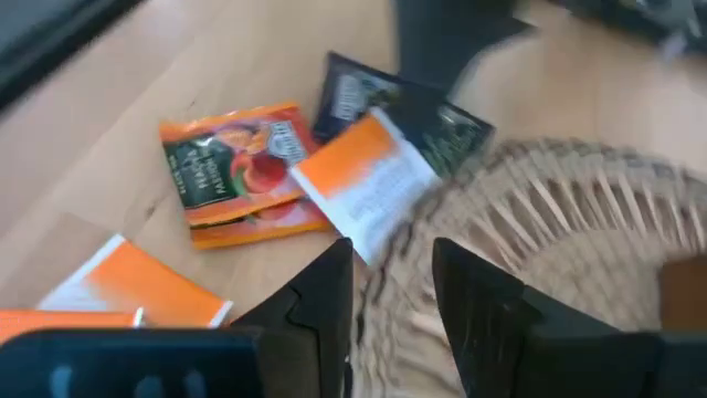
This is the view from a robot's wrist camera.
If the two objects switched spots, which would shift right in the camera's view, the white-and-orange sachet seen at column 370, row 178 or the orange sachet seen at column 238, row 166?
the orange sachet
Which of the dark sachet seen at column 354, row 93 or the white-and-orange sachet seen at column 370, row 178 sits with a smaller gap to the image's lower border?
the white-and-orange sachet
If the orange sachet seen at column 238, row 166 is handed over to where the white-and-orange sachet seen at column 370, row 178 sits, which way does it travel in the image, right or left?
right
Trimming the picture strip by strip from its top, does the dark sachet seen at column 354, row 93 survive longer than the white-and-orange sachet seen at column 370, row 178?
no
